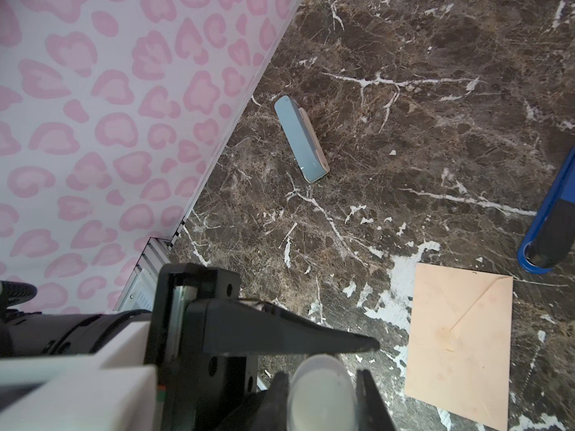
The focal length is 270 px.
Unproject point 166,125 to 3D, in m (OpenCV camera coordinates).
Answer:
(-0.260, -0.186, 0.624)

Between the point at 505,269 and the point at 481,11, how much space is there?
365 millimetres

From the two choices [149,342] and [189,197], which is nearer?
[149,342]

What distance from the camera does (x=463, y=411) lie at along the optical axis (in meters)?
0.30

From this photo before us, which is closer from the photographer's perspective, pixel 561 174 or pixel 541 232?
pixel 541 232

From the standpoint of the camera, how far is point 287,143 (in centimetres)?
53.7

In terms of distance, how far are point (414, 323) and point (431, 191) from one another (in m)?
0.17

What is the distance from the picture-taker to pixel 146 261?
0.71 meters

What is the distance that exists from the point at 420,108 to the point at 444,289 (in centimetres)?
25.8

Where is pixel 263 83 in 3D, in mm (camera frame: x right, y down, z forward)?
(-50, -278, 610)

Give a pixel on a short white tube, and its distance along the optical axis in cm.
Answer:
(320,400), 8.6 cm

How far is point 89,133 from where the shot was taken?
545mm

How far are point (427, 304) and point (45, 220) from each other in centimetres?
68.3

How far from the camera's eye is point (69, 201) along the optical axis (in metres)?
0.58

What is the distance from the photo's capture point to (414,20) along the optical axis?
433 mm

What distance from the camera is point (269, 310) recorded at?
162 mm

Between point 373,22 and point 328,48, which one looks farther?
point 328,48

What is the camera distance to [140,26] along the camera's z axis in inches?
20.26
